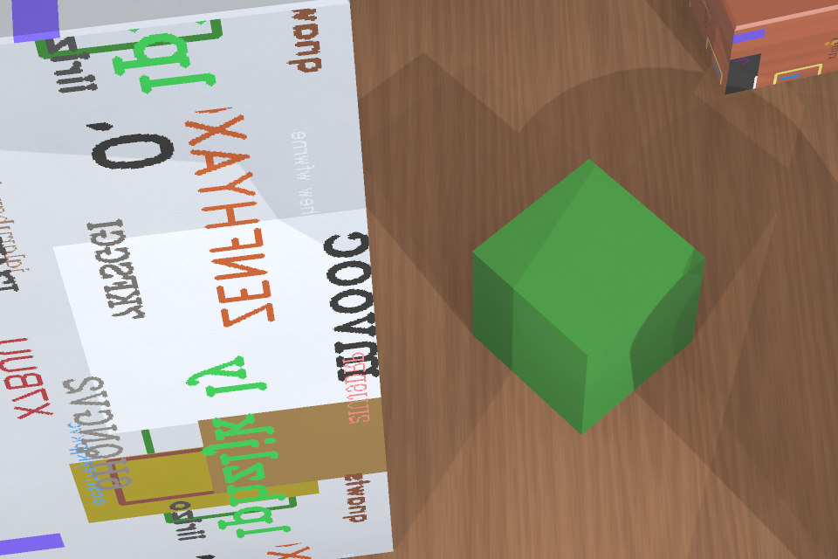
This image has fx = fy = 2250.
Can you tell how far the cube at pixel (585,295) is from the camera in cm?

52.7 cm, roughly.

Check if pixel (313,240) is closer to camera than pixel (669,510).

yep

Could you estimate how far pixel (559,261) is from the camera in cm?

Pixel (559,261) sits about 53.2 cm away.

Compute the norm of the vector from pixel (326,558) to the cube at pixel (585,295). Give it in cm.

Approximately 8.8 cm.

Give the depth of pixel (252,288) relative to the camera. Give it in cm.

It's 42.9 cm away.

